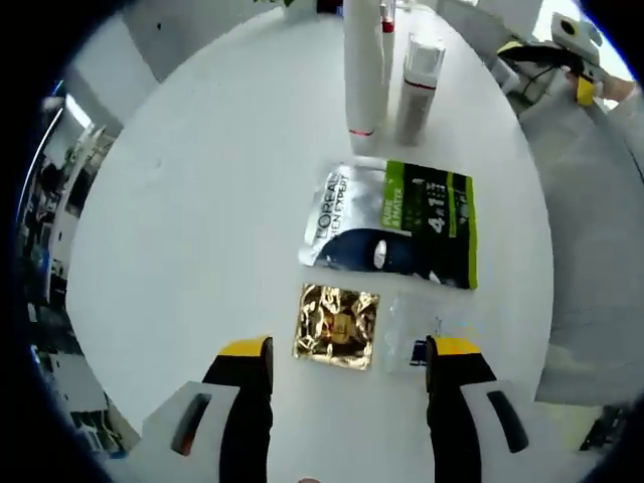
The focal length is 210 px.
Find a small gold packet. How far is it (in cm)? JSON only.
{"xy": [336, 317], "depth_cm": 16.5}
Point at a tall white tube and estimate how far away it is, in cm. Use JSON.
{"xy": [363, 108], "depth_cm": 14.5}
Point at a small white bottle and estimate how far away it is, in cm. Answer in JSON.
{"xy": [426, 74], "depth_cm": 11.7}
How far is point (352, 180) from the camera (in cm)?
19.8
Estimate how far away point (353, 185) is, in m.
0.196
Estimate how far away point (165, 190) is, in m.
0.219
